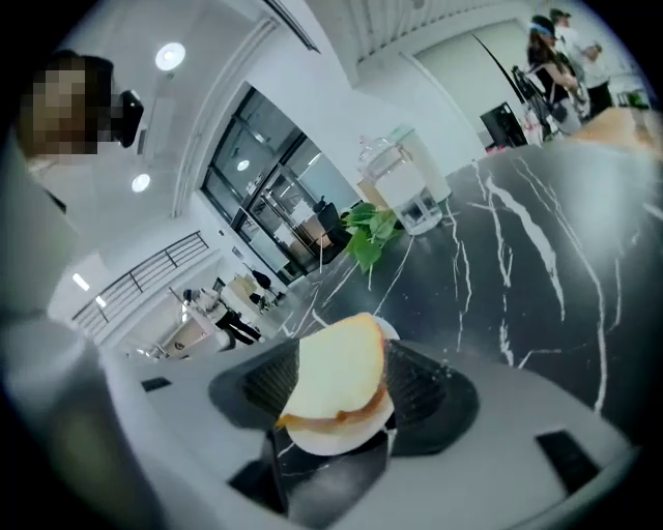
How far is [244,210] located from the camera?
12.421 feet

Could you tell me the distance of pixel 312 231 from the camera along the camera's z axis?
12.573ft

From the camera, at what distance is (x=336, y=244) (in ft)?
7.575

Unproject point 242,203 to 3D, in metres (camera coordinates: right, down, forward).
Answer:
(-2.464, -1.609, 3.697)

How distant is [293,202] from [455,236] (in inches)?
151.24

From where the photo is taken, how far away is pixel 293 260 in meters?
4.424

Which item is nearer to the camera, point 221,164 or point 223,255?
point 221,164

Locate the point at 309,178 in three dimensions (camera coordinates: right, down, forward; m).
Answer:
(-0.576, -1.876, 3.194)

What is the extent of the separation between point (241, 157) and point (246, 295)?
362.5 cm

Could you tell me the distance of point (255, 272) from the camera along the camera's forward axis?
13.404 feet

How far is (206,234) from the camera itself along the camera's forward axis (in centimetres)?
431.7

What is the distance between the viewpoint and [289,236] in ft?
13.301

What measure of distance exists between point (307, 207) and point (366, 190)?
4.871 ft

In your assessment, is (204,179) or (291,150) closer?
(291,150)

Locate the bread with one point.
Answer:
(337, 363)

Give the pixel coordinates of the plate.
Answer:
[334, 438]

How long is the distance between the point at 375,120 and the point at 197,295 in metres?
4.077

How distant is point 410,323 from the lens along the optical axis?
0.486 ft

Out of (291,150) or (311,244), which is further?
(311,244)
